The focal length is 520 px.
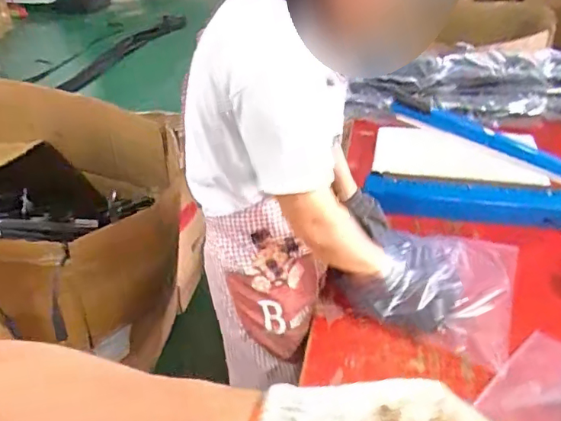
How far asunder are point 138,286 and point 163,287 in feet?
0.18

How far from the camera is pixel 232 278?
0.94 metres

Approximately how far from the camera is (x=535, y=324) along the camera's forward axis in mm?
963

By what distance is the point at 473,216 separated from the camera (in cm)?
120.8

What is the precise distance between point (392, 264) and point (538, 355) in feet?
0.94

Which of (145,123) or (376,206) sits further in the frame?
(145,123)

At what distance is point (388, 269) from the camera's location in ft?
3.02

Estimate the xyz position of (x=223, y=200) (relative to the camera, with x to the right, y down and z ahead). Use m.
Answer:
(-0.096, -0.017, 0.891)

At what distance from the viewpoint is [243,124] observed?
73.0cm

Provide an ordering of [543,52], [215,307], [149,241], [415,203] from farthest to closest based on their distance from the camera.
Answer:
[543,52], [415,203], [149,241], [215,307]

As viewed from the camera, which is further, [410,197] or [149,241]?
[410,197]

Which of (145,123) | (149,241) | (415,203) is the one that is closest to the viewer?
(149,241)

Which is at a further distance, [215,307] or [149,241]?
[149,241]

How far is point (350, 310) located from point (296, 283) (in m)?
0.13

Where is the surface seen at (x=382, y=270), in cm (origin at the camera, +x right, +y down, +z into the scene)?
(17.6, 10.3, 90.2)

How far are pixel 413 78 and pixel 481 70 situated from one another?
197mm

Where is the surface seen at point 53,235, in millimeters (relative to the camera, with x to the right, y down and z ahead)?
(-465, 51, 1078)

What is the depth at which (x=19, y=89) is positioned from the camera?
1539 millimetres

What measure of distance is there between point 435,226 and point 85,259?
2.563ft

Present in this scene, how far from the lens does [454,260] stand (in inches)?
40.01

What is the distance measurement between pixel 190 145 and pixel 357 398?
2.201ft

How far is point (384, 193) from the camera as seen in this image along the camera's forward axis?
4.165ft

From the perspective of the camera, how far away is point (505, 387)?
843 millimetres
